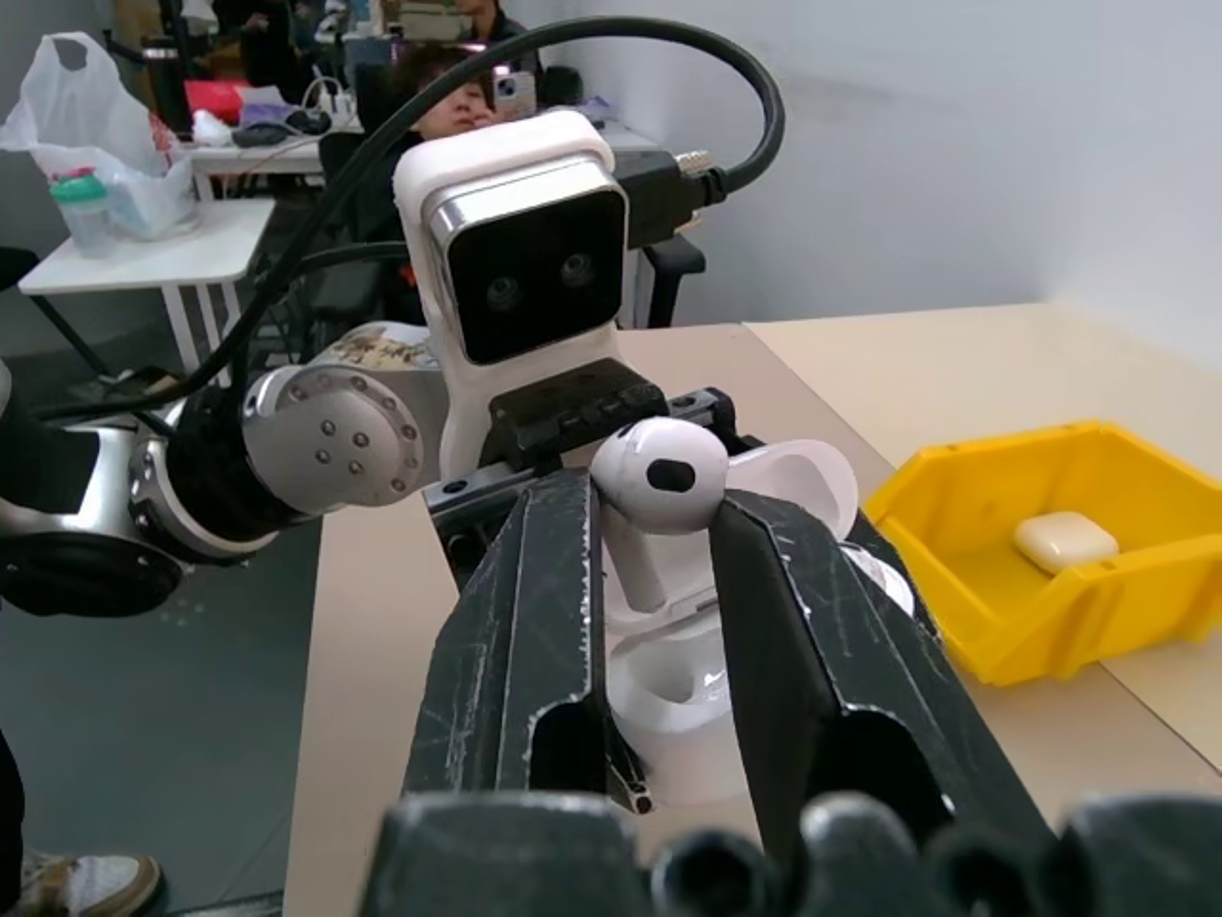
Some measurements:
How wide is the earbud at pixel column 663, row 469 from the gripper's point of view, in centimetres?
1.7

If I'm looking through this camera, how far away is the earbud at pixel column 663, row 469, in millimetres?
97

